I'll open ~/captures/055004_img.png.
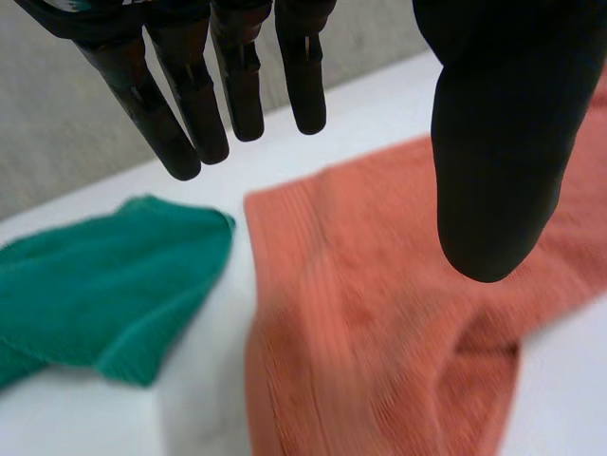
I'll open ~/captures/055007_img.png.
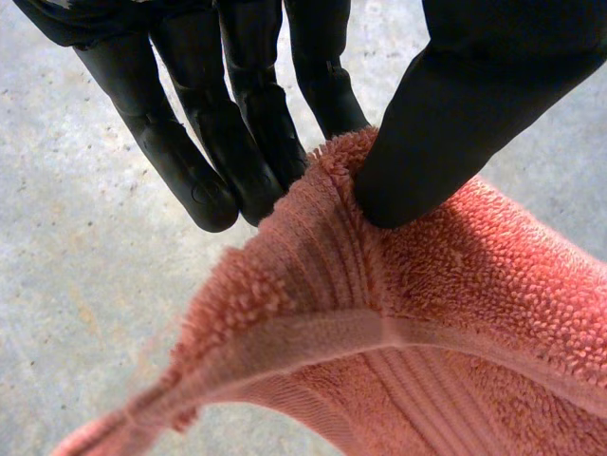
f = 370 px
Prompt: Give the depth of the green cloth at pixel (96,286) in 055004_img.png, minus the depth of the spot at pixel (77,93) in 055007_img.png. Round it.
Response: -0.44 m

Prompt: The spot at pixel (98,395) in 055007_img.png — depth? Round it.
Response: 0.64 m

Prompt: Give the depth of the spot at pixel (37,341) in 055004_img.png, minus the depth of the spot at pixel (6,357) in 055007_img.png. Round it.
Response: -0.38 m

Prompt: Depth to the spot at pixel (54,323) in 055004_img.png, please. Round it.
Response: 0.26 m

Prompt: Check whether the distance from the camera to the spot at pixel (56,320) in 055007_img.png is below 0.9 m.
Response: Yep

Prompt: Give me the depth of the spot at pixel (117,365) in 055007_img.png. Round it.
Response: 0.66 m

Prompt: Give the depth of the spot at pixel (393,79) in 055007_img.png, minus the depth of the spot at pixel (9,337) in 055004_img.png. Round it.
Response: 0.58 m

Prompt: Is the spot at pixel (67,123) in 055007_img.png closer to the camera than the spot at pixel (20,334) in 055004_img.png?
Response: Nope

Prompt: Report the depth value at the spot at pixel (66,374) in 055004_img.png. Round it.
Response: 0.27 m

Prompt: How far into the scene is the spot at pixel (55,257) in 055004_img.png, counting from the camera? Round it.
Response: 0.30 m

